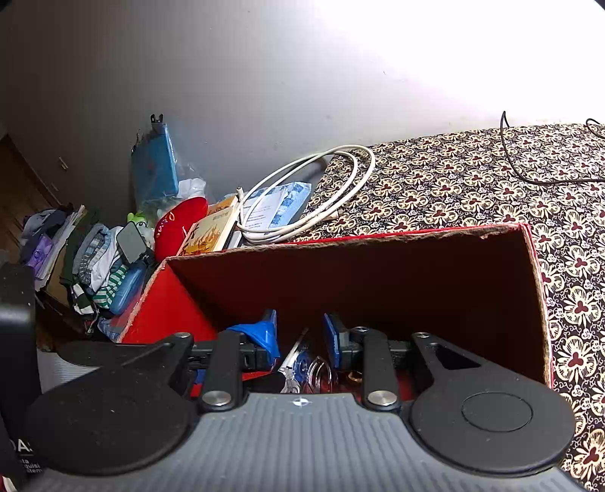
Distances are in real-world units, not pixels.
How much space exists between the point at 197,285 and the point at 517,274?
258 mm

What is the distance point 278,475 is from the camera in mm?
36

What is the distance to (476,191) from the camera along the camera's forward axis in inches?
11.56

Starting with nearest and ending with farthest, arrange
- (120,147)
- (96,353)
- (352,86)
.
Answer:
(96,353)
(352,86)
(120,147)

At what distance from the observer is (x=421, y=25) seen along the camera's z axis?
29.2cm

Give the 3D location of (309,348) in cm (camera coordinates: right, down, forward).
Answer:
(0.6, 8.6, 23.0)

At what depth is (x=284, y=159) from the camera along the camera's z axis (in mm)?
592

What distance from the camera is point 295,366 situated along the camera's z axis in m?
0.216

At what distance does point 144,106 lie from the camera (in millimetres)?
599

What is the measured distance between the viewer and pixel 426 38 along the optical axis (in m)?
0.306

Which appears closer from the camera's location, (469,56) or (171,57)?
(469,56)

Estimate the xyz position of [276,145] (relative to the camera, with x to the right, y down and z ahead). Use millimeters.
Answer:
(-54, -217, 573)

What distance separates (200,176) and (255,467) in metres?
0.770

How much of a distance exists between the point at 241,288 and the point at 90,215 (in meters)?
0.605

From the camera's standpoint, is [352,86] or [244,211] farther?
[244,211]

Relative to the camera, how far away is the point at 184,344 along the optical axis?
8.1cm

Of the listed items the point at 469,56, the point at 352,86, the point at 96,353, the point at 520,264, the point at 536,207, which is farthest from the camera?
the point at 352,86

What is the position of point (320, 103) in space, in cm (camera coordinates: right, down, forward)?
(3.4, -26.2, 46.5)

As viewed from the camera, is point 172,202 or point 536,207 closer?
point 536,207

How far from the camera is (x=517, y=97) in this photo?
0.981 feet

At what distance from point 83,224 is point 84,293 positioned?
0.173 m

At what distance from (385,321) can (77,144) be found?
1.288 metres

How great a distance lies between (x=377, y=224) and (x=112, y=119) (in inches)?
33.67
